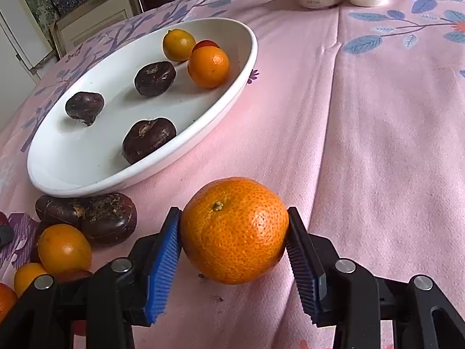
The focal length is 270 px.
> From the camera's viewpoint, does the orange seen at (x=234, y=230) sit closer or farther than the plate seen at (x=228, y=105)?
Closer.
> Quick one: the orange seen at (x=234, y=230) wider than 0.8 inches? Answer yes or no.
Yes.
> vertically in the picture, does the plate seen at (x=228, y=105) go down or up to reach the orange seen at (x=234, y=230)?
Down.
